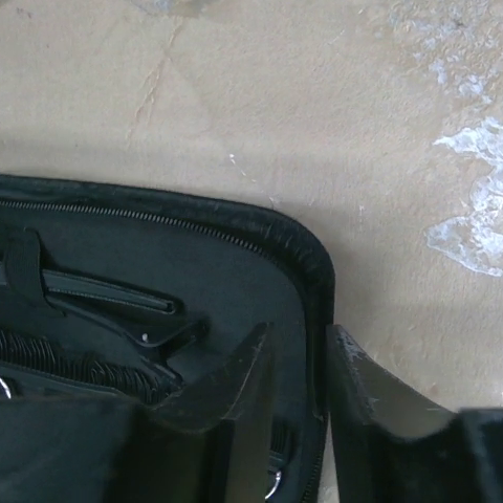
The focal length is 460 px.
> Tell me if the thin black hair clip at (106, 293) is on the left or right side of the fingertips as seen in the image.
left
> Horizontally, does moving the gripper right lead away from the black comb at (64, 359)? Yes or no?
yes
